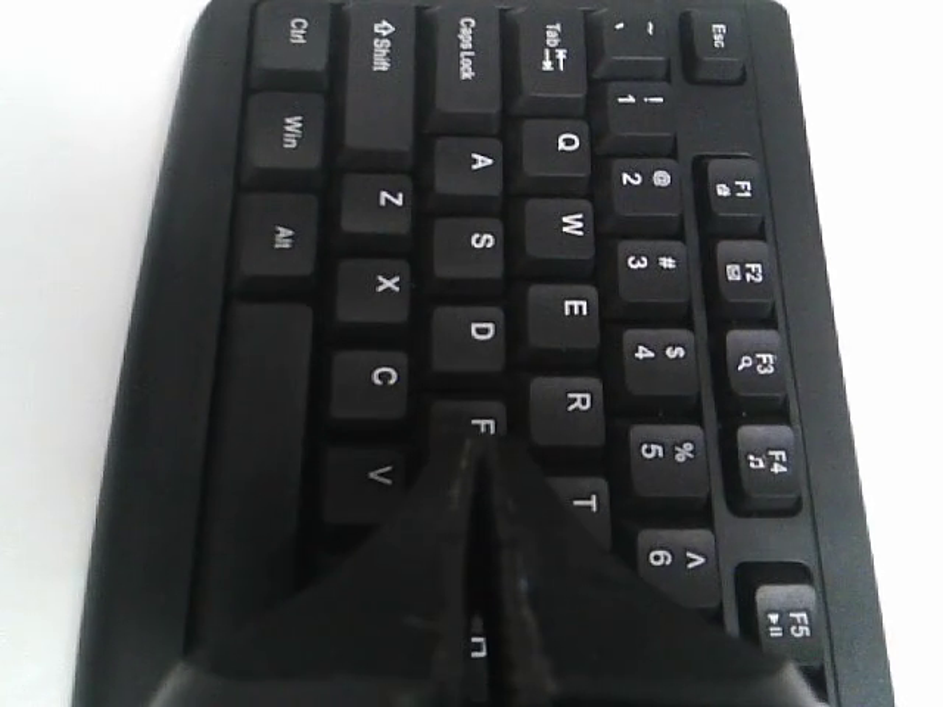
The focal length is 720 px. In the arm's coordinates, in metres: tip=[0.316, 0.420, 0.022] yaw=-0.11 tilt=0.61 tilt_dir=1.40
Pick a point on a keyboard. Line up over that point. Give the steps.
Keyboard: at (525, 220)
Spot straight below the gripper: (472, 526)
Error right in the image: about 0.010 m
Error up in the image: about 0.062 m
Image right, in the arm's axes = (cos(yaw), sin(yaw)) = (cos(-0.11), sin(-0.11)) = (0.994, -0.110)
Image up, in the arm's axes = (-sin(yaw), cos(yaw)) = (0.110, 0.994)
Move = error right * image right + error up * image up = 0.010 * (0.994, -0.110) + 0.062 * (0.110, 0.994) = (0.017, 0.061) m
Goal = tip + move = (0.316, 0.420) + (0.017, 0.061) = (0.333, 0.481) m
Length of the move = sqrt(0.017^2 + 0.061^2) = 0.063 m
Lined up before moving (within 0.02 m)? 0.063 >= 0.02, so no
